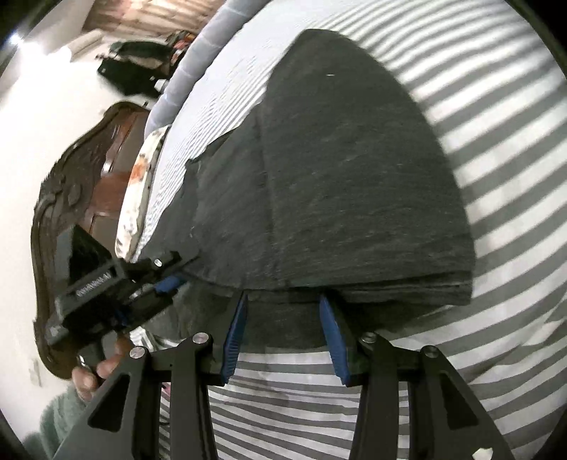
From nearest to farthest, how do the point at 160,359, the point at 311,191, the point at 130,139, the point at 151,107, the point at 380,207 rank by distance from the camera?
the point at 160,359, the point at 380,207, the point at 311,191, the point at 130,139, the point at 151,107

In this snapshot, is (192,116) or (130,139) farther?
(130,139)

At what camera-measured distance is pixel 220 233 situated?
18.6 centimetres

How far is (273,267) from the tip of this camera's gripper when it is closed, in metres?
0.021

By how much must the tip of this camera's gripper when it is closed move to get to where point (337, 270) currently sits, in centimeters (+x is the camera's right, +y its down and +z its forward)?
(2.5, -2.2, -2.7)

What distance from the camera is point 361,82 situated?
96mm

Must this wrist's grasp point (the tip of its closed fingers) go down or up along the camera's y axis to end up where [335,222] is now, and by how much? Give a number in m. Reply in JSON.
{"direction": "up", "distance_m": 0.045}

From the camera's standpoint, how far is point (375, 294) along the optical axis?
3.59 inches

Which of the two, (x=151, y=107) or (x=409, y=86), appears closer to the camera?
(x=409, y=86)

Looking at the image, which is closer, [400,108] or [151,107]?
[400,108]

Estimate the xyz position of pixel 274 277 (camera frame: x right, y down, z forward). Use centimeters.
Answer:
(-0.6, 2.3, 13.3)

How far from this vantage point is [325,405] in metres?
0.099

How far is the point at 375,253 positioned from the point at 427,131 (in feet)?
0.207

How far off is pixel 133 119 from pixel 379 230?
2.075m

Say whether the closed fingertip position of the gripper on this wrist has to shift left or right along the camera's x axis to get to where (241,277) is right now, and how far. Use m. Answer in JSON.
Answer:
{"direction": "left", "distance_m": 0.031}

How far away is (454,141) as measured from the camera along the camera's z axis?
0.068m

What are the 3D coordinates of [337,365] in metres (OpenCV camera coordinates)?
(0.021, 0.049, 0.073)

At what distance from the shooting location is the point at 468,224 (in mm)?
61

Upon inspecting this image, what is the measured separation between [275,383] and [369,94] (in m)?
0.192

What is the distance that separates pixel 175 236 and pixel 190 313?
4.61 inches

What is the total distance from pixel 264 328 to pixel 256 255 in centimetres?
5.1

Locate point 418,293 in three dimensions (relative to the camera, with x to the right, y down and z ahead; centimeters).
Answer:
(5.6, 2.2, 7.7)

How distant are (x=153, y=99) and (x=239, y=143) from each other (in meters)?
2.471

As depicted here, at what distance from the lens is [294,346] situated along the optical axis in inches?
4.96

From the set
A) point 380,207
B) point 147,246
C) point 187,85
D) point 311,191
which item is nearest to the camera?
point 380,207

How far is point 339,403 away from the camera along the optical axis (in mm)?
94

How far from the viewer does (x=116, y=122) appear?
1219 millimetres
